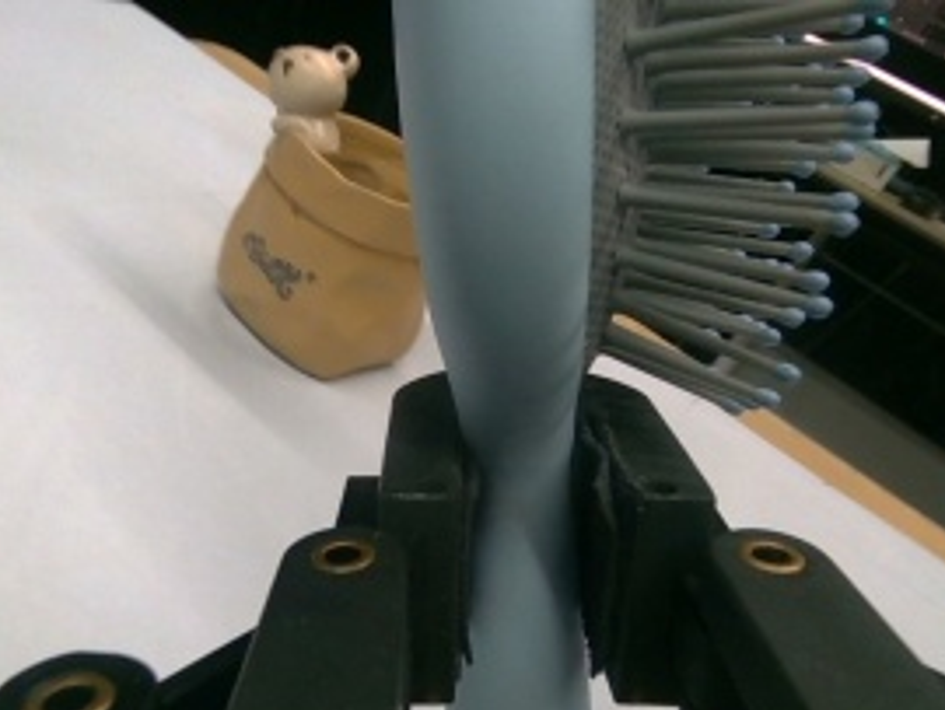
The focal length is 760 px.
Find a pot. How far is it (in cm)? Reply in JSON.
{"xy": [327, 264], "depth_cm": 26.3}
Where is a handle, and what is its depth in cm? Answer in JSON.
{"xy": [509, 526], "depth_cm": 8.6}
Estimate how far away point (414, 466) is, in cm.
8.1
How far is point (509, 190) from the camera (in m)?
0.07
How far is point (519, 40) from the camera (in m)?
0.06
